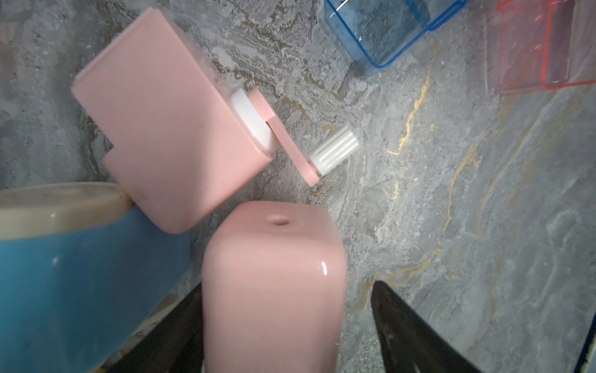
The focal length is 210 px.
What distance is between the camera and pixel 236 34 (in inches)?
5.20

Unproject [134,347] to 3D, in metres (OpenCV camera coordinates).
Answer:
(-0.049, 0.049, 0.064)

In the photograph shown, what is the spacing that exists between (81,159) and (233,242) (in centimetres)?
15.2

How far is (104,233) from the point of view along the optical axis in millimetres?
82

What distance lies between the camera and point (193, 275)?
157mm

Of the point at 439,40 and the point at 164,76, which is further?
the point at 439,40

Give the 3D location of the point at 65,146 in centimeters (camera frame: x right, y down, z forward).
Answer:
(-16.0, -1.9, 14.6)

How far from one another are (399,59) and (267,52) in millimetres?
84

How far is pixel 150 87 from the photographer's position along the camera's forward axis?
0.280 feet

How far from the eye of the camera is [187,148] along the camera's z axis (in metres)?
0.089

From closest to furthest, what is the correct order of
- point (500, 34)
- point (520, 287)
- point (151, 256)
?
point (151, 256) → point (500, 34) → point (520, 287)

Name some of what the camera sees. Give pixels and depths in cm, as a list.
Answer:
- pink pencil sharpener (273, 274): 7.0 cm

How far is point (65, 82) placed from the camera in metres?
0.139

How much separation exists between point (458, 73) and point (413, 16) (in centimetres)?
4.4

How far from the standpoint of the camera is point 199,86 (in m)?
0.085

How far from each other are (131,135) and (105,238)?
40mm

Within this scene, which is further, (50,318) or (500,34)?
(500,34)

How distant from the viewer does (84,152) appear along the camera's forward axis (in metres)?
0.146
